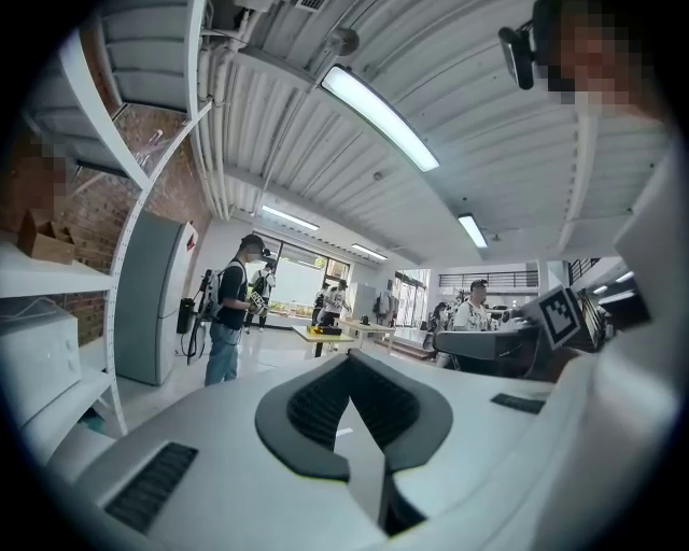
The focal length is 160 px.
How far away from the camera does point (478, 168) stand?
1366 mm

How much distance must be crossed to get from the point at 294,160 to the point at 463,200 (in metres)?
2.463

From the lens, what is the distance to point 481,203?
6.146 ft

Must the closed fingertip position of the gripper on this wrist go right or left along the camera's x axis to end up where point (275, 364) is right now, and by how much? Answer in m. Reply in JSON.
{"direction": "left", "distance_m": 1.055}

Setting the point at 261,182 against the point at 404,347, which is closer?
the point at 261,182

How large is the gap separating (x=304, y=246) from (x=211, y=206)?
2.656 meters

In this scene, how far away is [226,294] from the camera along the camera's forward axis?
0.969m

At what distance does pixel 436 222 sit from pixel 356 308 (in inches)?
144.18

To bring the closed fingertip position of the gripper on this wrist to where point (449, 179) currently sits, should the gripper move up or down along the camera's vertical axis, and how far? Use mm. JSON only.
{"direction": "up", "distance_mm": 1260}

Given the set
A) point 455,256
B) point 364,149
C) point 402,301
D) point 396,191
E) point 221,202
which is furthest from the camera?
point 402,301

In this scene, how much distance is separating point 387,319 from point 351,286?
1.980m

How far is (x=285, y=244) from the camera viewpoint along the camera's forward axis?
4559 millimetres

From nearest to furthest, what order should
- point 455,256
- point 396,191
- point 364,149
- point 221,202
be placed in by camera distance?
1. point 364,149
2. point 396,191
3. point 221,202
4. point 455,256

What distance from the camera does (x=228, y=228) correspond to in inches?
135.03

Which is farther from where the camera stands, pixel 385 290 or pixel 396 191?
pixel 385 290

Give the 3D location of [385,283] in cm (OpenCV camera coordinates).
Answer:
(136.9, 31.2, 556.1)

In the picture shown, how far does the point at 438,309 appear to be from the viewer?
3.954 metres

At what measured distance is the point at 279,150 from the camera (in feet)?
5.050

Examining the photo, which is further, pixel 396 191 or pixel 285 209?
pixel 285 209

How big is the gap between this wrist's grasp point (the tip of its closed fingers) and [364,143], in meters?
2.073

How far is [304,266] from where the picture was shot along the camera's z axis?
4.875 m

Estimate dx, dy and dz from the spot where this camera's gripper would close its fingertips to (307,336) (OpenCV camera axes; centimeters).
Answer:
(-41.7, 59.1, 150.2)

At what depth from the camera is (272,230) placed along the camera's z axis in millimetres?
4082

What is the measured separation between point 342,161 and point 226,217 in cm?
300.6

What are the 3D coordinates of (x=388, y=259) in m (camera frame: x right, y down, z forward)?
(1.261, -0.450, 4.844)

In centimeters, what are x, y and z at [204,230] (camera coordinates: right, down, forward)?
(-321.3, -99.0, 291.5)

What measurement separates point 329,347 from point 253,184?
3.465 meters
